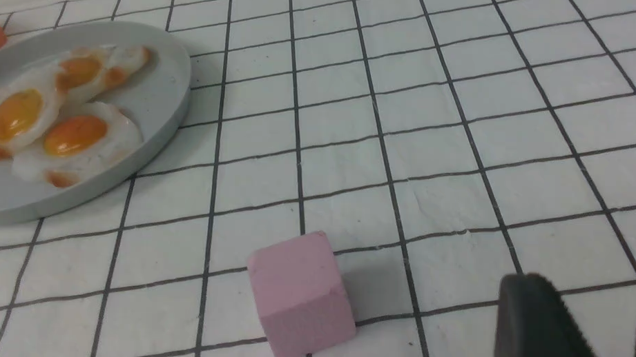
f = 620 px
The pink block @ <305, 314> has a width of 3.4 cm.
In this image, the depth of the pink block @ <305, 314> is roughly 24.4 cm.
